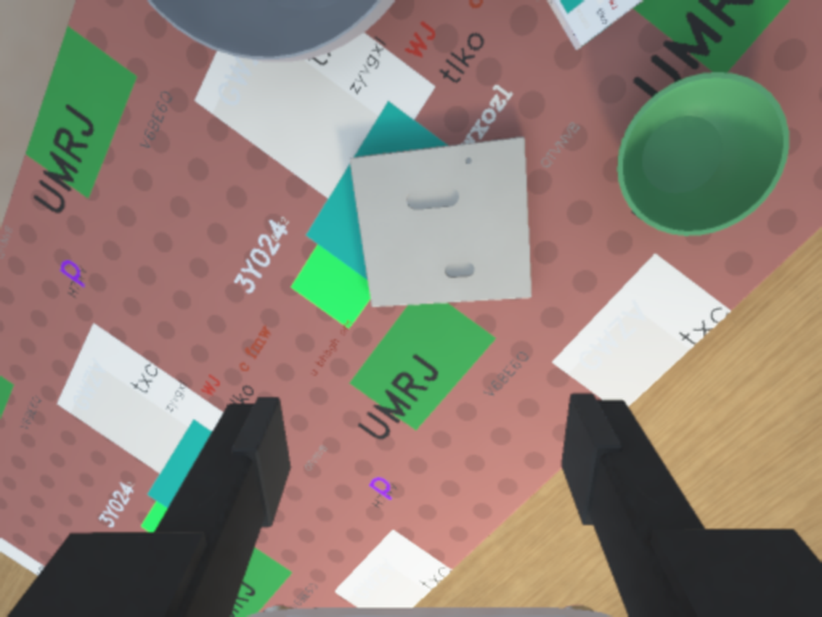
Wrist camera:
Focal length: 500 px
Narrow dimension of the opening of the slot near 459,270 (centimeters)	1.1
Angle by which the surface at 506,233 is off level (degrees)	0
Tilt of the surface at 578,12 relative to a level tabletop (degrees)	0
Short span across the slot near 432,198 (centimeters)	1.4
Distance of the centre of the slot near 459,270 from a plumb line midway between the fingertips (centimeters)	3.4
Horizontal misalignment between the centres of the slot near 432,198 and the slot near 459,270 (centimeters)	5.7
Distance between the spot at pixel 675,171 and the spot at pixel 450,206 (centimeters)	15.3
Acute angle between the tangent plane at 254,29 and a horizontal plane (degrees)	48
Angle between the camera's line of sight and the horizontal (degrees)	68
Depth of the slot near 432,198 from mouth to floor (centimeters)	0.3
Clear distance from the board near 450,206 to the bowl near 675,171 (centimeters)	5.9
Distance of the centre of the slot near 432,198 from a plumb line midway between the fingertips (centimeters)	4.0
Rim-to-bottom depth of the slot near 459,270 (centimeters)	0.4
